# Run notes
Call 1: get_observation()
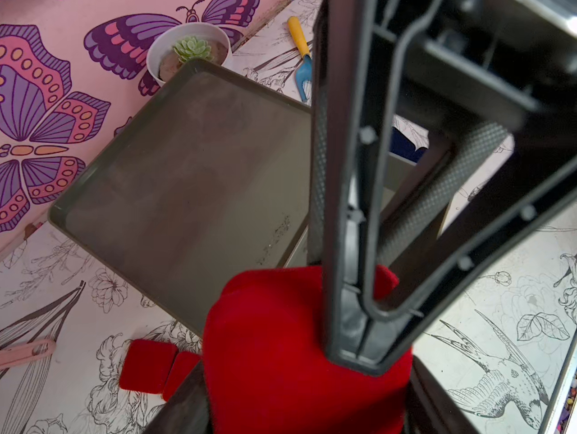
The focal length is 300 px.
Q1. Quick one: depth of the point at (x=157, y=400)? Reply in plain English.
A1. Along the camera's viewing axis, the point at (x=157, y=400) is 408 mm out.

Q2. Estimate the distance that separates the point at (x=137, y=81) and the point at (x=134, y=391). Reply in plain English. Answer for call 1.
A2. Between the point at (x=137, y=81) and the point at (x=134, y=391), the distance is 450 mm.

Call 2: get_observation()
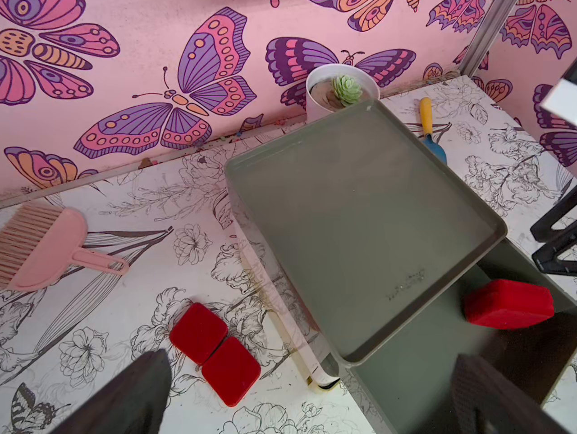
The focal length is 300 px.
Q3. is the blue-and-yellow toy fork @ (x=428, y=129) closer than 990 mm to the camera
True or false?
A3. true

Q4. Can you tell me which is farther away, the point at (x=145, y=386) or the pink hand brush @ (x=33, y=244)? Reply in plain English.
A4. Of the point at (x=145, y=386) and the pink hand brush @ (x=33, y=244), the one with the larger depth is the pink hand brush @ (x=33, y=244).

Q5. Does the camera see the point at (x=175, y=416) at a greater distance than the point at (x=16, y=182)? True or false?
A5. false

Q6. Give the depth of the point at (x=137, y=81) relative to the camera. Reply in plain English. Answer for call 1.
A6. The picture puts the point at (x=137, y=81) at a depth of 545 mm.

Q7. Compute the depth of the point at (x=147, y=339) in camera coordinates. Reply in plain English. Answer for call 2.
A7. The distance between the lens and the point at (x=147, y=339) is 421 mm.

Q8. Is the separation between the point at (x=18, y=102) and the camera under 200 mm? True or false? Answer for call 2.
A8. false

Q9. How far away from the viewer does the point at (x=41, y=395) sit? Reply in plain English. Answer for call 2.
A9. The distance between the lens and the point at (x=41, y=395) is 391 mm.

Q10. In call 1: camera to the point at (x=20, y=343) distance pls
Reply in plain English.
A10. The depth of the point at (x=20, y=343) is 457 mm.

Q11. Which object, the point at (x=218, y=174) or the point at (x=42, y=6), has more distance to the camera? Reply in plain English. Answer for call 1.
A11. Checking the point at (x=218, y=174) against the point at (x=42, y=6), the farther from the camera turns out to be the point at (x=42, y=6).

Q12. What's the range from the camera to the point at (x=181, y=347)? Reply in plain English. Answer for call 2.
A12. The estimated depth of the point at (x=181, y=347) from the camera is 401 mm.

